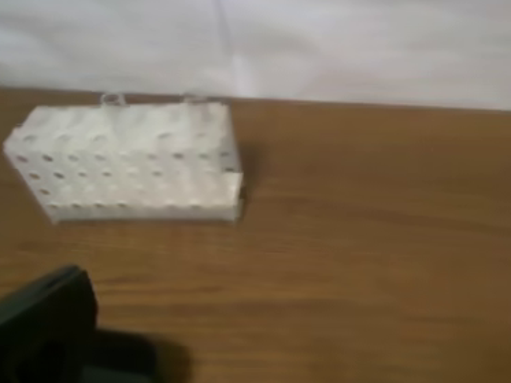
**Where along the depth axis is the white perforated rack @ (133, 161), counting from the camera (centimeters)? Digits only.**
37.7

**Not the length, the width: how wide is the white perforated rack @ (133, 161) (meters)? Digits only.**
0.104

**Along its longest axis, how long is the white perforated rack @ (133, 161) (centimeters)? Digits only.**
19.5

